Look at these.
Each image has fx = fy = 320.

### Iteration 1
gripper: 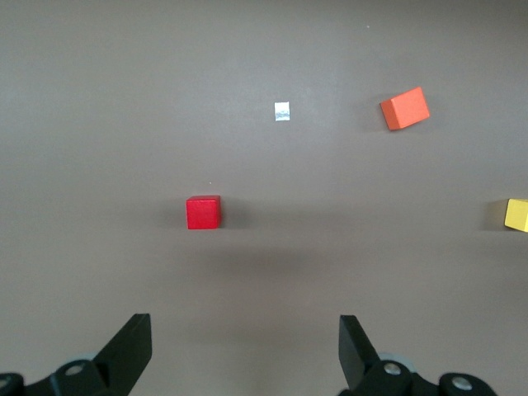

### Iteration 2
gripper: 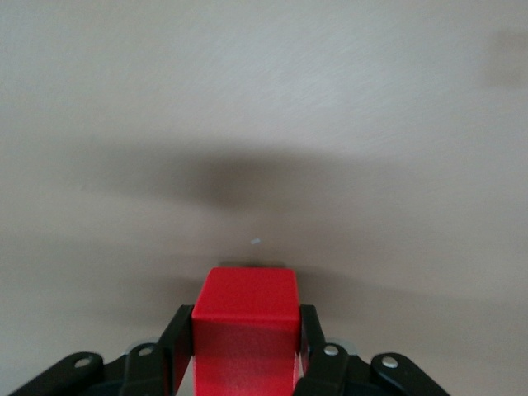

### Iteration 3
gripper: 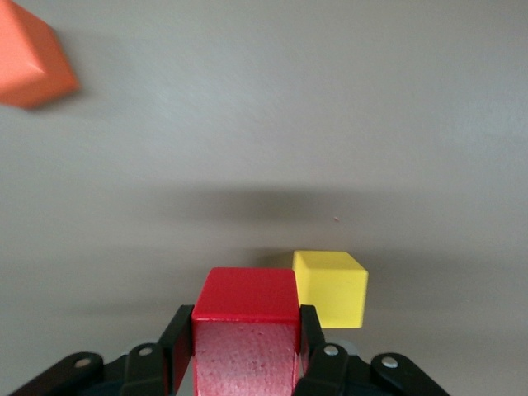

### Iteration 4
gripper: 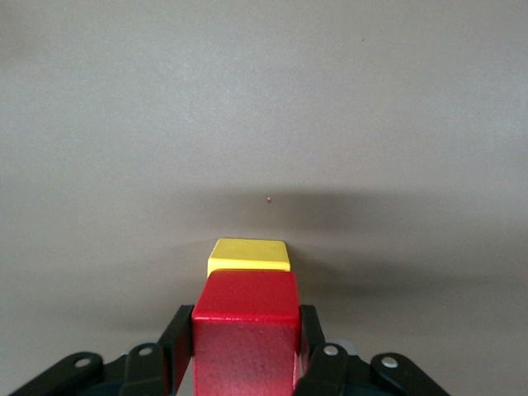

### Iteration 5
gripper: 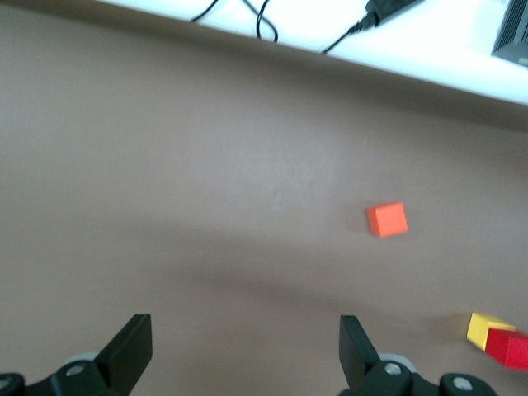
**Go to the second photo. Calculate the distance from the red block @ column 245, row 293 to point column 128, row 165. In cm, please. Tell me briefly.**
The distance is about 9.7 cm.

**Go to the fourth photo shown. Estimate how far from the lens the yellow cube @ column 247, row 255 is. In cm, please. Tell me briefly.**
Roughly 19.8 cm.

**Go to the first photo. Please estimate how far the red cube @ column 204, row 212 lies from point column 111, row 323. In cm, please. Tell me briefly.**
~30.0 cm

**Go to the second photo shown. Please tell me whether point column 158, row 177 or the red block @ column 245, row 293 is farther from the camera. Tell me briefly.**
Point column 158, row 177 is the farther one.

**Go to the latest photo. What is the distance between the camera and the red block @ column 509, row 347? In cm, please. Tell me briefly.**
Close to 52.0 cm.

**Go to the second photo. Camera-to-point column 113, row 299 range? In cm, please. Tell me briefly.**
Maybe 20.2 cm.

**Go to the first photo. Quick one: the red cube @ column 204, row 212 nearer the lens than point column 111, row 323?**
yes

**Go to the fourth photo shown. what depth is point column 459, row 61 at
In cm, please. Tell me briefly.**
Close to 21.8 cm.

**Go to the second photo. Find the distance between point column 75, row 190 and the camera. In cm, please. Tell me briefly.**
It's 18.5 cm away.

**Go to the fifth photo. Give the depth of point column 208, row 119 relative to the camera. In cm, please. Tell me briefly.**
58.2 cm or so.

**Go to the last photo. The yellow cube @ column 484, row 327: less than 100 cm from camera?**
yes

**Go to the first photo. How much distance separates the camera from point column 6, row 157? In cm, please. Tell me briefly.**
54.7 cm, roughly.

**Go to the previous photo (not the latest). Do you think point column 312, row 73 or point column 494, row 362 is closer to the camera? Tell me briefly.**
Point column 312, row 73, by the look of it.

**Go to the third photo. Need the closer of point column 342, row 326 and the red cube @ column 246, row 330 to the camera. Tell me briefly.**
That's the red cube @ column 246, row 330.

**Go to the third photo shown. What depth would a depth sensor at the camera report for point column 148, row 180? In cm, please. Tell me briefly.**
About 27.1 cm from the camera.

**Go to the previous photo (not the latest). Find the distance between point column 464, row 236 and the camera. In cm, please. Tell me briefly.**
It's 23.9 cm away.

